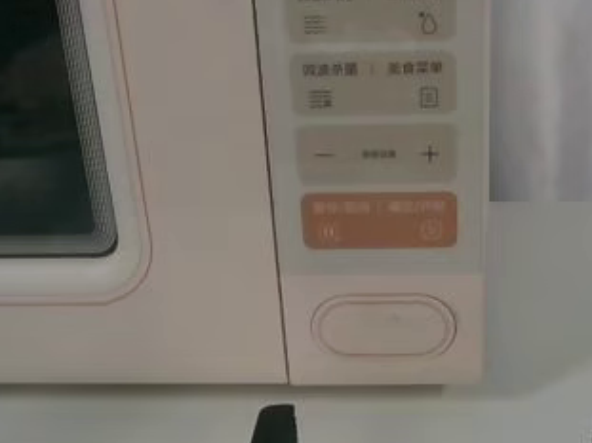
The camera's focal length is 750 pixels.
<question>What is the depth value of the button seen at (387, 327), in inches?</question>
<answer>11.7 inches</answer>
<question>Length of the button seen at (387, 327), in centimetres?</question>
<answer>5.7 centimetres</answer>
